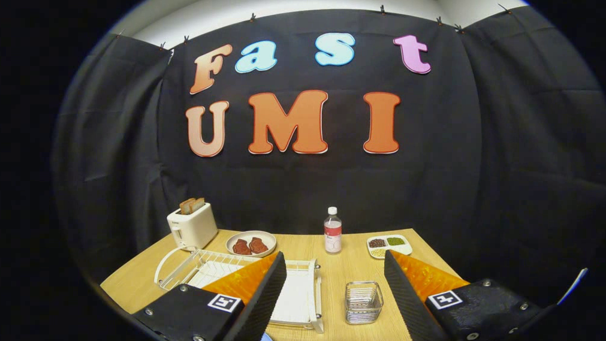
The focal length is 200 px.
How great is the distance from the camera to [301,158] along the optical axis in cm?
82.0

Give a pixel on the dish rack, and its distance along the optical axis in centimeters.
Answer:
(303,299), 39.0 centimeters

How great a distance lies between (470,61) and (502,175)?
0.67 meters

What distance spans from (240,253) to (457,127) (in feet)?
3.44

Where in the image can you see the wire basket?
(364,302)

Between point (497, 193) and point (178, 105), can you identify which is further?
point (178, 105)

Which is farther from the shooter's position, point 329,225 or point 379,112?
point 379,112

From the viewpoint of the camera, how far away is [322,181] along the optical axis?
81.9 centimetres

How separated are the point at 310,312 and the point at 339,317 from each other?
0.350ft

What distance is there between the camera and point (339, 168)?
0.80 meters

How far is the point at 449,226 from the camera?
684 mm

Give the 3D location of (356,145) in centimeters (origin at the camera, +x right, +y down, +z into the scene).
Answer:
(21.7, -11.6, 77.0)

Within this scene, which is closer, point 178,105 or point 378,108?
point 378,108

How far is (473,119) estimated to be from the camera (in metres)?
0.60

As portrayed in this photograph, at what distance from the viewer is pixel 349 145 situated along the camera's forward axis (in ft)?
2.54

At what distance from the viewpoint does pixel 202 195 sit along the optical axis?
951 mm

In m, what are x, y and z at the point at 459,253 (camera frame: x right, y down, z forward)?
(0.760, 0.485, 0.658)

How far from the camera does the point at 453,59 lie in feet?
1.92

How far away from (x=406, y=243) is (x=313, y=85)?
80.0 cm
